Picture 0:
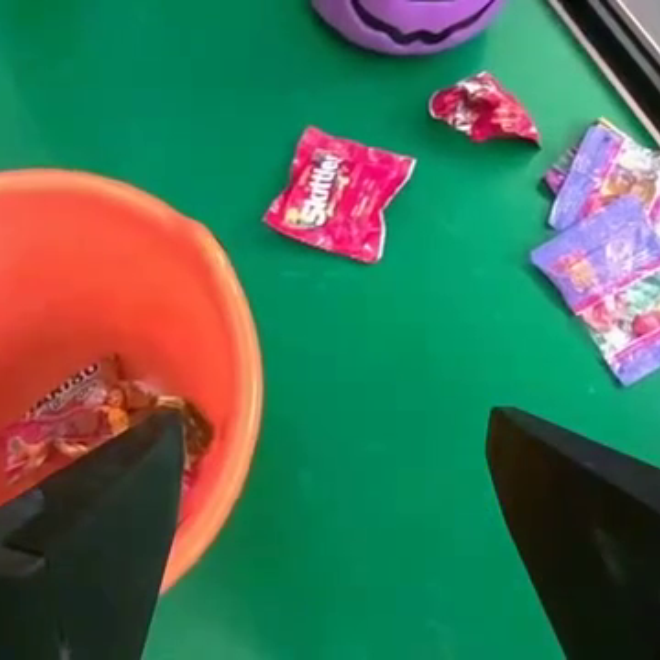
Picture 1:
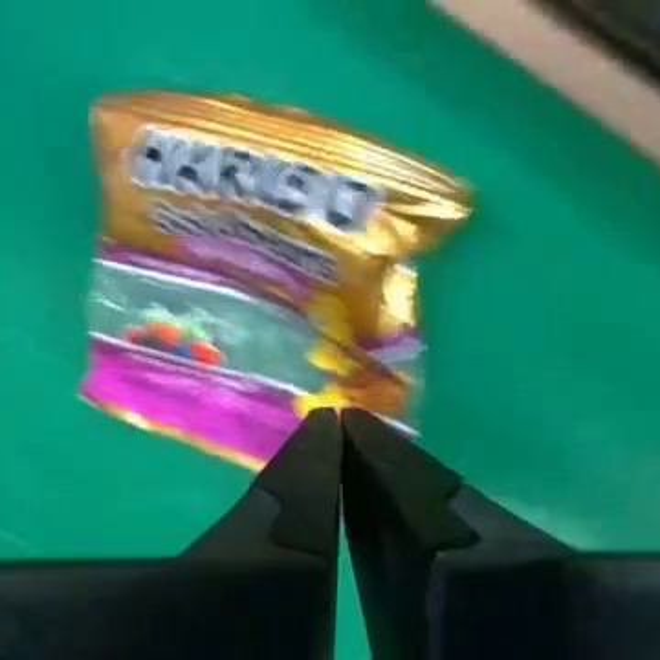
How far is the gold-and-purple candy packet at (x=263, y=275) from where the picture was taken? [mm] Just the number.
114

